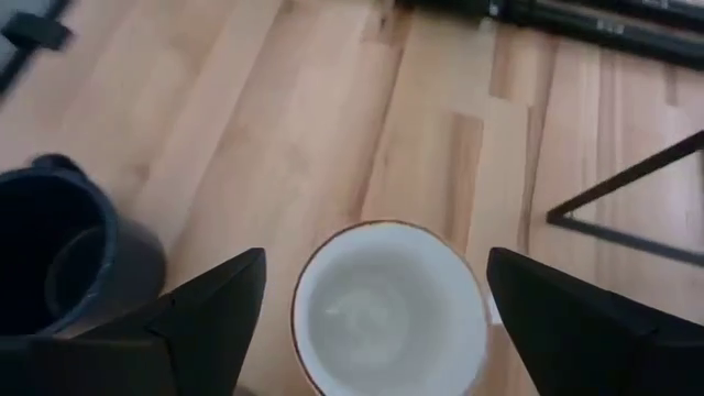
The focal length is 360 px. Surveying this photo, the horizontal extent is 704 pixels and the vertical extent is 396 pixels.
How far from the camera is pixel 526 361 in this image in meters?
0.09

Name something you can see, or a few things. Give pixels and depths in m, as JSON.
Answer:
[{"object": "white-and-orange mug", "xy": [384, 314], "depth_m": 0.166}]

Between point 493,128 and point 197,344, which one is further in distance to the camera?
point 493,128

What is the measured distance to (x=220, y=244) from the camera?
28.9 centimetres

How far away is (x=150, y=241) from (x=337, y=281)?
17.5 centimetres

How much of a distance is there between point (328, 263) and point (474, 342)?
0.08 metres

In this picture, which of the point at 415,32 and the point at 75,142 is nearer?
the point at 75,142

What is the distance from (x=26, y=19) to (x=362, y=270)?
0.42 meters

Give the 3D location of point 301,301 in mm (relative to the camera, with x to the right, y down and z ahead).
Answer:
(-21, 46, 163)

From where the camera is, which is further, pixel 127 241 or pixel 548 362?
pixel 127 241

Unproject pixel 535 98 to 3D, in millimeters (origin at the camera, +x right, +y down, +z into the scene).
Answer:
(188, -103, 359)

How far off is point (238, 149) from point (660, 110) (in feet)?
1.40

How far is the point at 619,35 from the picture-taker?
378mm

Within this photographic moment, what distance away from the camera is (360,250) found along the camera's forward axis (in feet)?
0.57

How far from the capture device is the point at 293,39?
1.192ft

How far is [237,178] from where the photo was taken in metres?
0.31

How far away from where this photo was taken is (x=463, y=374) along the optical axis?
0.16 metres

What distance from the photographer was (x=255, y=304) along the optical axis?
3.82 inches
